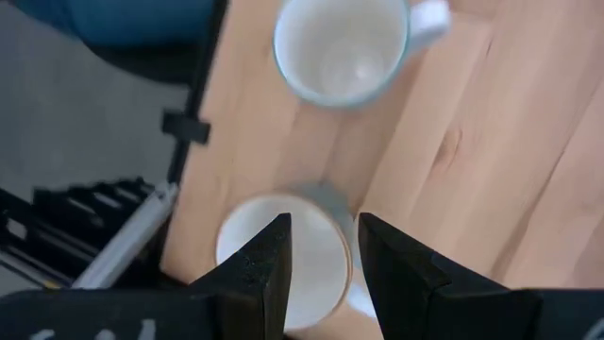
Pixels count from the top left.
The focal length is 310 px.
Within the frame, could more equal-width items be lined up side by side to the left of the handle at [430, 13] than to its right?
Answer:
Yes
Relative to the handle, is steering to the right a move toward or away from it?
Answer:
Toward
